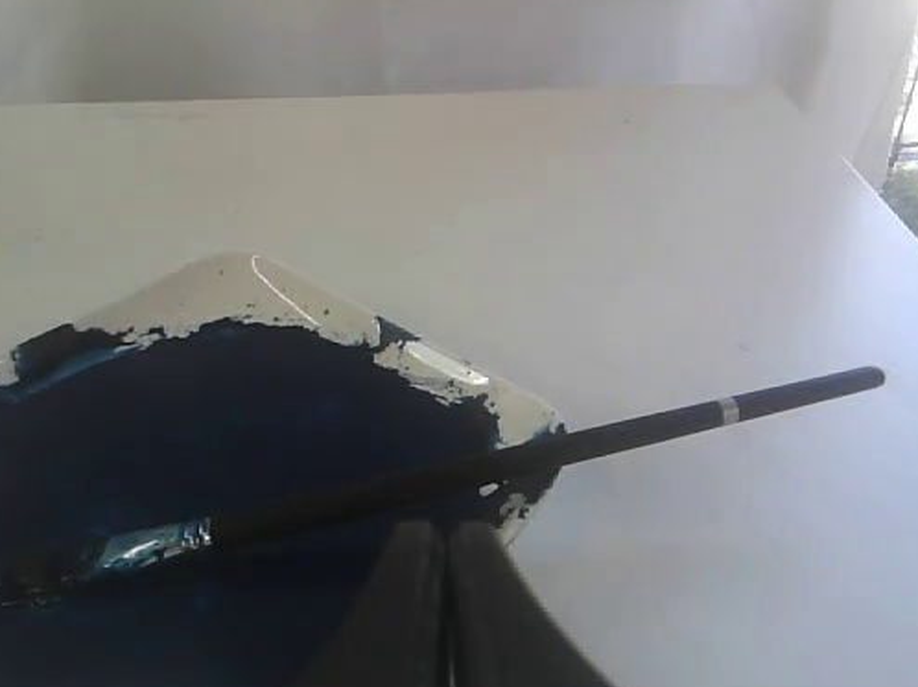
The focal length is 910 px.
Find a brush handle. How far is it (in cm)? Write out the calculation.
Pixel: (292, 514)
Endpoints: (213, 535), (878, 368)
Size in the image = sqrt((878 - 213)^2 + (535 - 368)^2) = 686 px
Physical size ≈ 23.8 cm
Depth = focal length * physical size / size in the image = 910 * 23.8 / 686 = 31.6 cm
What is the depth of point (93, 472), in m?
0.360
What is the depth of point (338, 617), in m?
0.300
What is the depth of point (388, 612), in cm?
9.6
